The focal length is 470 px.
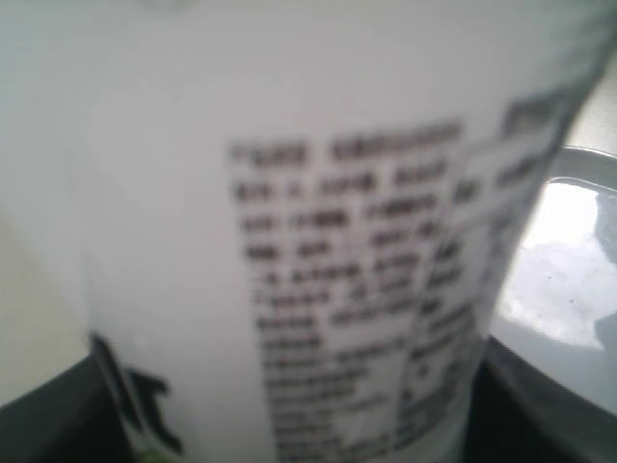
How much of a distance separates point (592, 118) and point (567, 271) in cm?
16.8

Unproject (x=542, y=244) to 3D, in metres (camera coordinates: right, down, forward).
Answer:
(0.106, 0.015, 0.215)

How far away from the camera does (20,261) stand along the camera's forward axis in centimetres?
24.3

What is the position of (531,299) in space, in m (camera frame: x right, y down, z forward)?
(0.089, 0.035, 0.189)

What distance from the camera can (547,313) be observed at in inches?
7.16

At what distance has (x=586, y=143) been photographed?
289 mm

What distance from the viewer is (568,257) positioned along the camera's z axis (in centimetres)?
20.7

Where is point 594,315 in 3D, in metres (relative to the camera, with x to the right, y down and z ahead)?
(0.107, 0.039, 0.179)

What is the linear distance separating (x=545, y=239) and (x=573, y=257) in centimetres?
1.5

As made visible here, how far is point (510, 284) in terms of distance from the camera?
7.74 inches

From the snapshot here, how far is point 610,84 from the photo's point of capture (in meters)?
0.36

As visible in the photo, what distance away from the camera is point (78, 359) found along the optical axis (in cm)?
18.6

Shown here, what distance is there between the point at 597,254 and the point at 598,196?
0.05 meters

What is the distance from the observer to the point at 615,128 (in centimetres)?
30.3

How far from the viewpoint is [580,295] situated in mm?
188

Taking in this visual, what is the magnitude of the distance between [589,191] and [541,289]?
8.4 centimetres
